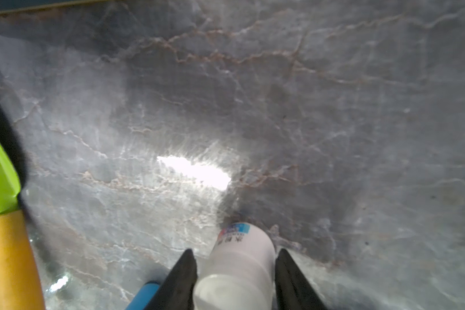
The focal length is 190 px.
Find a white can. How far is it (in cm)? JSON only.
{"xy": [238, 249], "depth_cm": 8.8}
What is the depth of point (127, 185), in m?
0.122
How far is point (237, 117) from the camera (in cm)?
9.2
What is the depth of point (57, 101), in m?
0.120
